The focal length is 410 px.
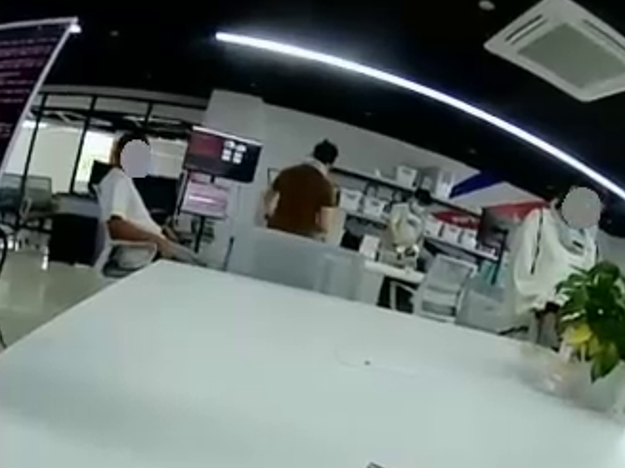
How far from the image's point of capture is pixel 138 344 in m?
0.505

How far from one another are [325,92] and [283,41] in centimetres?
157.6

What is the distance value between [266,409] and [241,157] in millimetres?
3333

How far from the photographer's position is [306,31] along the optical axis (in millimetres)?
3740

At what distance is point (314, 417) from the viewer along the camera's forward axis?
0.422 m

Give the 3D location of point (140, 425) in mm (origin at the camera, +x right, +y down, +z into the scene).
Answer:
(-162, 167, 316)

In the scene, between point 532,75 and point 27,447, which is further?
point 532,75

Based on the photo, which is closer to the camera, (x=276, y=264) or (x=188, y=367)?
(x=188, y=367)

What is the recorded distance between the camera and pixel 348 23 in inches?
134.35

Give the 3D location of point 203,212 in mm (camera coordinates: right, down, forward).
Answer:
(-973, -210, 3544)

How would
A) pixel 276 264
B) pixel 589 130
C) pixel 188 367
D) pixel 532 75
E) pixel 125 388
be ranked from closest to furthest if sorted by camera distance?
pixel 125 388 → pixel 188 367 → pixel 276 264 → pixel 532 75 → pixel 589 130

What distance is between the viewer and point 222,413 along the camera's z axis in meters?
0.378

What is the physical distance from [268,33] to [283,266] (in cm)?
352.0

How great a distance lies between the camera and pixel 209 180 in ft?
11.618

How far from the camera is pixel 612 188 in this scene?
4.407 m

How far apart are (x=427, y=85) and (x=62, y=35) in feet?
14.175

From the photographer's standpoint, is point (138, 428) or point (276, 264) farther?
point (276, 264)

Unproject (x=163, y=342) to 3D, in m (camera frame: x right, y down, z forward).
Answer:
(-0.215, 0.147, 0.534)

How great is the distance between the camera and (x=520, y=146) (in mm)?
5034

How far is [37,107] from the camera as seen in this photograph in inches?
196.80

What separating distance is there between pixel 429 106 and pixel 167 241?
13.142ft

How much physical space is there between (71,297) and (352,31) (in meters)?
3.455

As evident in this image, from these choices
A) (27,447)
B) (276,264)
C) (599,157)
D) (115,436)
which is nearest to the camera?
(27,447)
